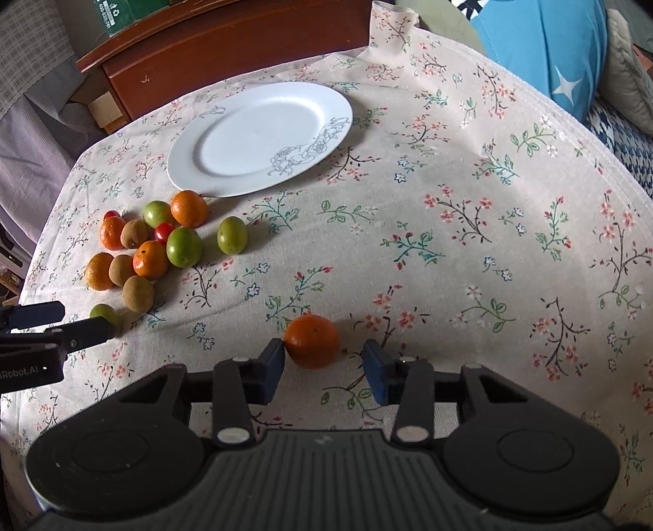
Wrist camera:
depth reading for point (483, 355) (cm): 15.2
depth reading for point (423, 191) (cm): 22.2
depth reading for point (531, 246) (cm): 18.3
